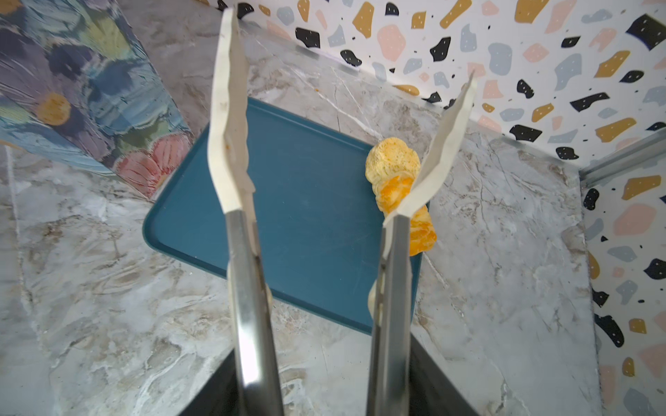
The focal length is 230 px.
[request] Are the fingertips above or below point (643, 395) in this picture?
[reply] Above.
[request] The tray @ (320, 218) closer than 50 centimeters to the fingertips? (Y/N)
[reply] Y.
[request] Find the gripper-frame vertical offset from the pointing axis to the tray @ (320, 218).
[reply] 8.8 centimeters down.
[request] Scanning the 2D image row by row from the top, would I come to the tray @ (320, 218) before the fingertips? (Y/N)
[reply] Y.
